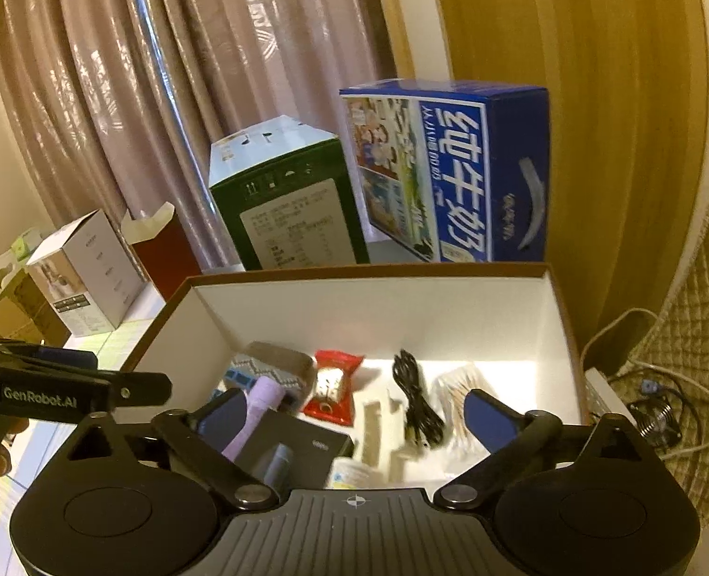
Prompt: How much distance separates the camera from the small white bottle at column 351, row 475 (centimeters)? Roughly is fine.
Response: That's 21 centimeters.

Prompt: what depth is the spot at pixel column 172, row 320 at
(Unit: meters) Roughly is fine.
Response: Around 0.31 meters.

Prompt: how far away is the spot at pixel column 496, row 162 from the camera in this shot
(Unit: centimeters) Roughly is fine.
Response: 27 centimeters from the camera.

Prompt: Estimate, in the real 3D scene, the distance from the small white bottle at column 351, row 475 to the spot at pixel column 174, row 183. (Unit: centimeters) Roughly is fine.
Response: I get 142 centimeters.

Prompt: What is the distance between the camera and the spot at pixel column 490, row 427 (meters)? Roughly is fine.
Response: Estimated at 0.11 meters.

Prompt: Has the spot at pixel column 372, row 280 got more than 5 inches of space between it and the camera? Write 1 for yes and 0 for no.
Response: 1

